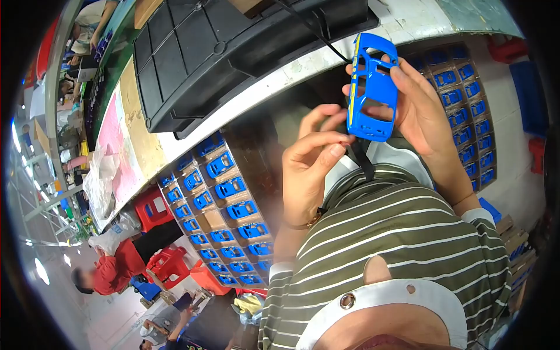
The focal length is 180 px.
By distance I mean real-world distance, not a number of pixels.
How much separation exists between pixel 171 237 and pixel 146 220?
0.971 feet

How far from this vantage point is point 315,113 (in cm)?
20.9

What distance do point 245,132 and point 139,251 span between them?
1387mm

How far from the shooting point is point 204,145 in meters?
0.528

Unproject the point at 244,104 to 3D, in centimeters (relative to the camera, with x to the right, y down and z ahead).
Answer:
(-6.9, -11.2, 28.9)

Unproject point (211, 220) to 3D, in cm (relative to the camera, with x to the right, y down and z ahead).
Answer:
(-29.4, 20.4, 66.6)

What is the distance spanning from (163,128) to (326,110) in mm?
295

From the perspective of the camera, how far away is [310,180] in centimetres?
19.4

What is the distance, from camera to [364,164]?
0.346 meters

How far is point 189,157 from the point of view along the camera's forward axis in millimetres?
547

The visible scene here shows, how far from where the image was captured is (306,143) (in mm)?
193

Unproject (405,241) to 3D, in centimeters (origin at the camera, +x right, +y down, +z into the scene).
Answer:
(13.1, 7.8, 15.0)

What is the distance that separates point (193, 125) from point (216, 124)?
0.052m

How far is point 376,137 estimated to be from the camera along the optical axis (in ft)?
0.528

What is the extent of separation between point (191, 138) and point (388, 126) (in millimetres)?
359

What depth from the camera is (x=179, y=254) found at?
1704 mm

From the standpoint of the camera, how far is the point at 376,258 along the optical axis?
0.157 meters

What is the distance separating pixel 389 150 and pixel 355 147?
3.28 inches
